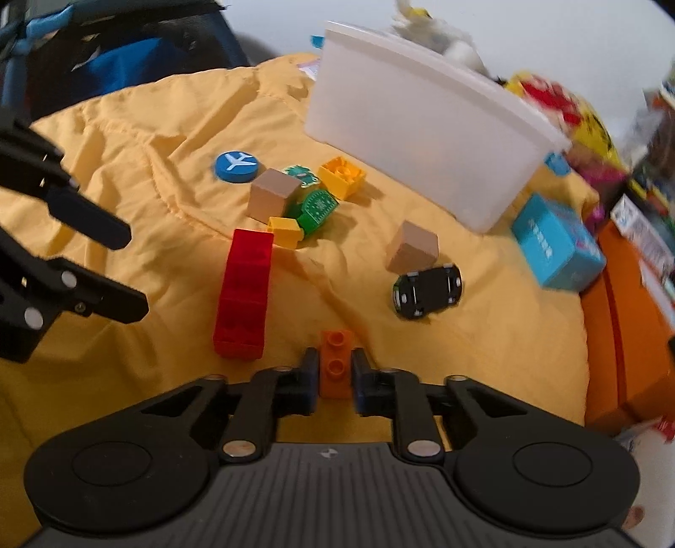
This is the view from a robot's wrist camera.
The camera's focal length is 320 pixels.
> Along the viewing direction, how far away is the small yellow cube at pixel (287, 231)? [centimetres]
Approximately 20.1 centimetres
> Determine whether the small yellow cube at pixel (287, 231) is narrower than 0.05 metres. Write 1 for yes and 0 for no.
1
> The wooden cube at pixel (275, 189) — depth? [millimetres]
Approximately 209 millimetres
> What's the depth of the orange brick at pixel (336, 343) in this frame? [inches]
Approximately 5.6 inches
